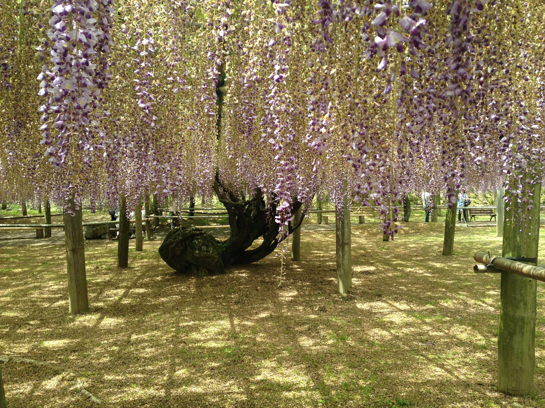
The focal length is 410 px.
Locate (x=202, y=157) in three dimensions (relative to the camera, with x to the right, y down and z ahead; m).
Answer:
(-1.13, -0.74, 6.61)

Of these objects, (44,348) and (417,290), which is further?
(417,290)

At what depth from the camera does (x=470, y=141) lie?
2.58m

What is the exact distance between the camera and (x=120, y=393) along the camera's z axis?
347 cm

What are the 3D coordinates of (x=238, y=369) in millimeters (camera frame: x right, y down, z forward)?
(-327, 1573, 3896)

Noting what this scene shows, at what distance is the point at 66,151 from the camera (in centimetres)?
234

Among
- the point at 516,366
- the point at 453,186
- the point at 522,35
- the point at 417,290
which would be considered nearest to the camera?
the point at 522,35

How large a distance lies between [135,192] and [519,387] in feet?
24.3

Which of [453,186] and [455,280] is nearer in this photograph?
[453,186]

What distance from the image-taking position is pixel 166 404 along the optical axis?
10.8 feet

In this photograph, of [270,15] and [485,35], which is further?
[270,15]

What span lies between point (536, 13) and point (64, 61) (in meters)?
2.26

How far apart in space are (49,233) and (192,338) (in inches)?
443

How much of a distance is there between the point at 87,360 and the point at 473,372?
3.74 m

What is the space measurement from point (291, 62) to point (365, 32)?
2.83ft

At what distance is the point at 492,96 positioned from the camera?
2.45 meters

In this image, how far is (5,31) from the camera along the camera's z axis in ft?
10.8

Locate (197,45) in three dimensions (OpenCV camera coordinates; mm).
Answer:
(-761, -1608, 4164)

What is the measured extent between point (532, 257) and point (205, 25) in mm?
3528

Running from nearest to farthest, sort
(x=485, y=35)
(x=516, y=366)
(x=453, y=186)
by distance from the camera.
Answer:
(x=485, y=35) < (x=516, y=366) < (x=453, y=186)

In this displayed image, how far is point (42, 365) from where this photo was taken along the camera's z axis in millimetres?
4008

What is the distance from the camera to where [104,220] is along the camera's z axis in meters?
18.9

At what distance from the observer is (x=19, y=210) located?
25.9m
